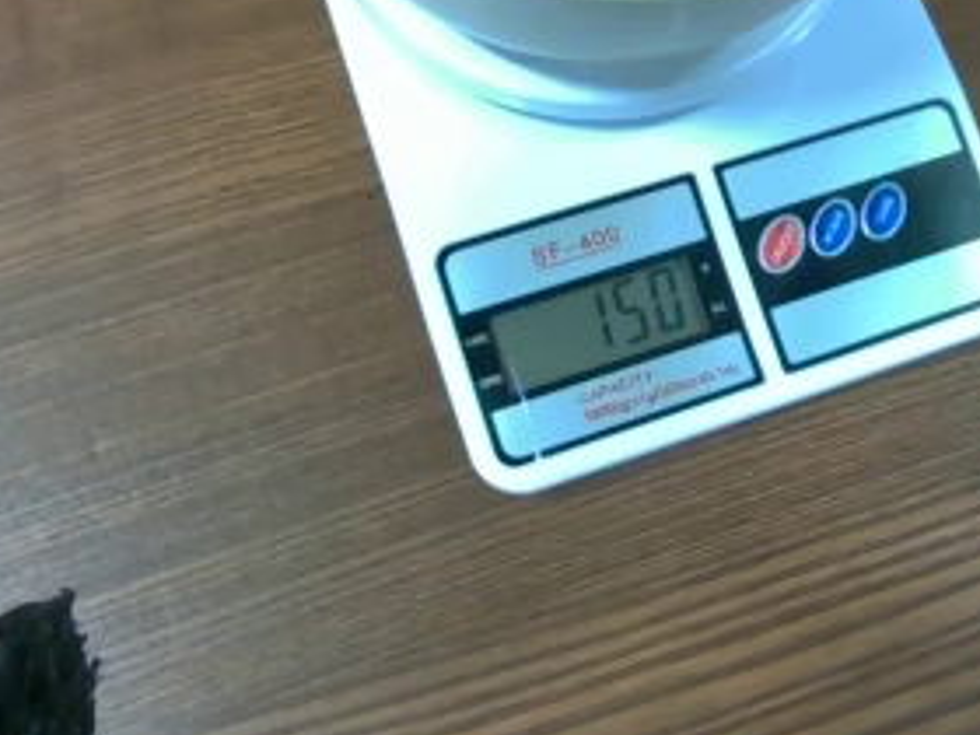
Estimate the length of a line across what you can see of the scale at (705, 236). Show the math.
True span ≈ 15.1 cm
Opposite edges: (396, 214), (937, 34)
Apparent span = √((937 − 396)² + (214 − 34)²) = 570 px
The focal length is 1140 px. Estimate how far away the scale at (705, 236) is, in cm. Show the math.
Distance = focal length × true span ÷ apparent span = 1140 × 15.1 ÷ 570 = 30.2 cm
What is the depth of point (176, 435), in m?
0.278
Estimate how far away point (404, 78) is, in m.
0.286
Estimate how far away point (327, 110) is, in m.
0.306
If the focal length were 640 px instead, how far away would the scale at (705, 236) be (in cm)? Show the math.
Distance = focal length × true span ÷ apparent span = 640 × 15.1 ÷ 570 = 17.0 cm
